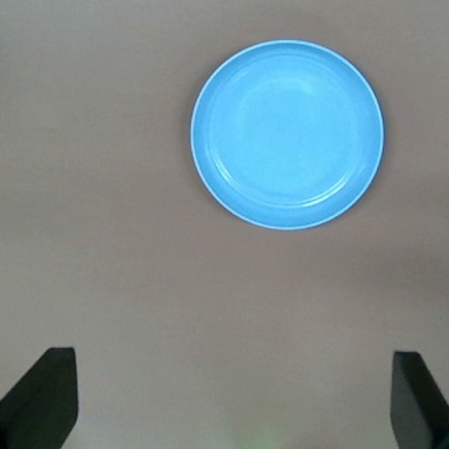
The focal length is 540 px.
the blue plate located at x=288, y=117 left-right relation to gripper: right
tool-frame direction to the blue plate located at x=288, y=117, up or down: up
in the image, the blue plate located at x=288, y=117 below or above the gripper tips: above
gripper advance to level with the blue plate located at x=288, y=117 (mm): 417
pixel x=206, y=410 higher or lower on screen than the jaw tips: lower
